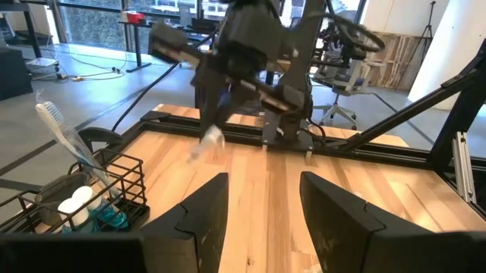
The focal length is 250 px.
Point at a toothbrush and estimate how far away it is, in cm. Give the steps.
Location: (66, 133)
Edge pixels: (40, 103), (108, 186)
Size in pixels = sqrt((108 - 40)^2 + (186 - 103)^2) = 107 px
Physical size ≈ 11.8 cm
Distance from the camera = focal length * physical size / size in pixels = 250 * 11.8 / 107 = 27.6 cm
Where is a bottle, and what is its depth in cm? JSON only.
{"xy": [83, 194], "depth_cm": 27.0}
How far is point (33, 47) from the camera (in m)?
3.533
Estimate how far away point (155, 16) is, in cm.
415.6
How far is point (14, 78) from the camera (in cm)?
271.5
